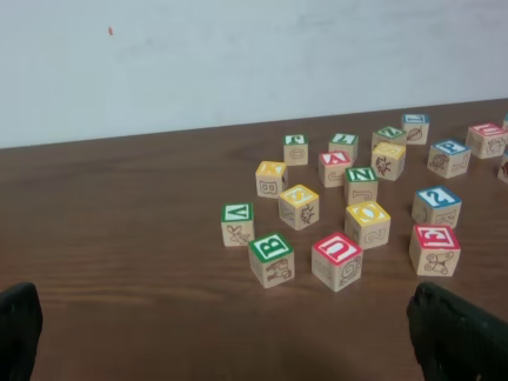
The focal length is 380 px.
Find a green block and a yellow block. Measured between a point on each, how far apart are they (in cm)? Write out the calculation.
Green block: pixel (269, 247), depth ≈ 32.4 cm
Yellow block: pixel (366, 211), depth ≈ 34.8 cm
Difference across the image ≈ 9.5 cm
Depth difference = 34.8 - 32.4 = 2.4 cm
Straight-line distance = √(difference across the image² + depth difference²) = √(9.5² + 2.4²) = 9.8 cm
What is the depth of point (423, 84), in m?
0.583
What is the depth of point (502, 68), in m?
0.569
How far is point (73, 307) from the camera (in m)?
0.332
